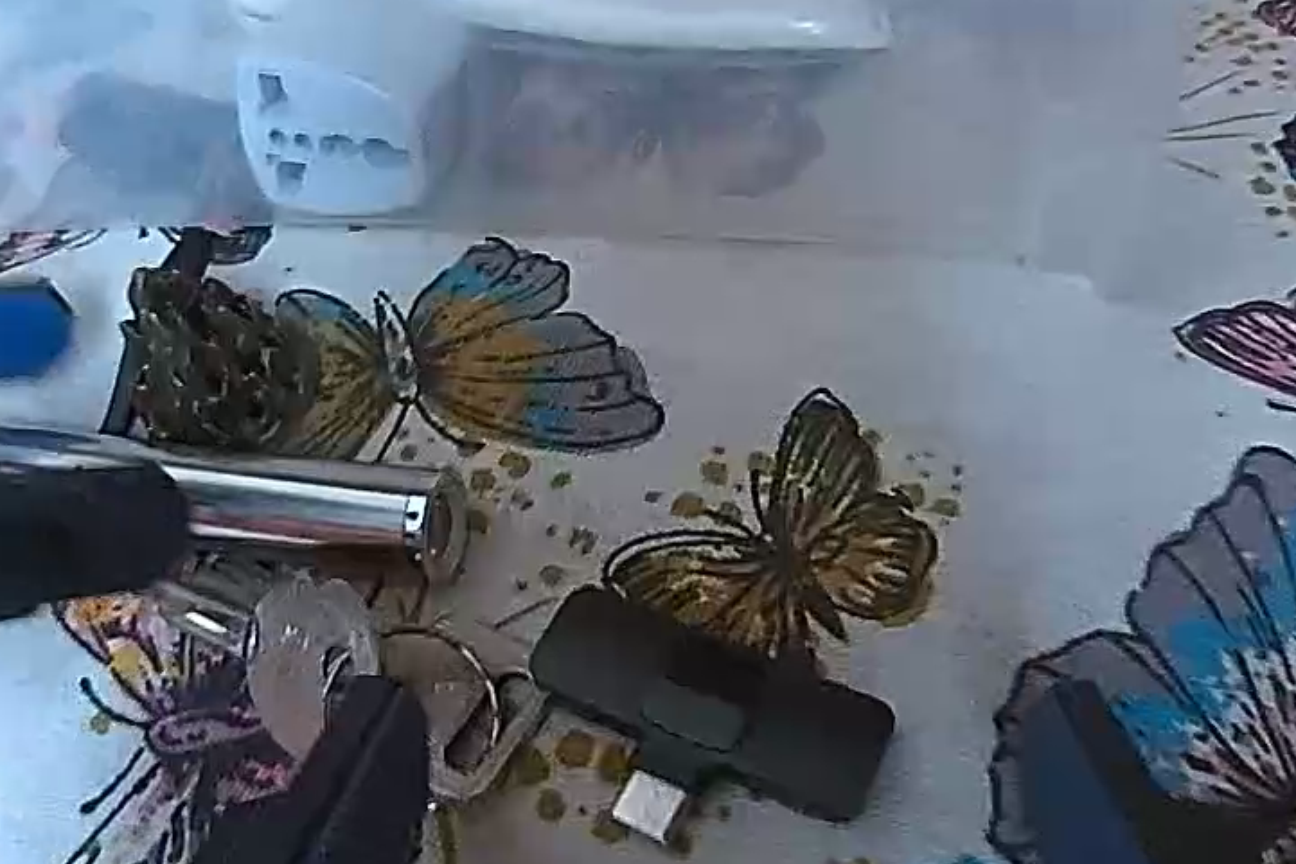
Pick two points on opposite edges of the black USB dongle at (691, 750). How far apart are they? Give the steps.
Real size: about 2.5 cm
Edge pixels: (658, 839), (731, 644)
Size in pixels = sqrt((731 - 658)^2 + (839 - 644)^2) = 208 px
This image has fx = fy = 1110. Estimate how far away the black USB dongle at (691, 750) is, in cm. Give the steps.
Depth = focal length * real size / size in pixels = 1110 * 2.5 / 208 = 13.3 cm
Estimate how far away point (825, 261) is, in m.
0.179
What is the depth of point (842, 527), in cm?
14.8
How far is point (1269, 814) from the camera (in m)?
0.115
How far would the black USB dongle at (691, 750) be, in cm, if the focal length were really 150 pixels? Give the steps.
Depth = focal length * real size / size in pixels = 150 * 2.5 / 208 = 1.8 cm
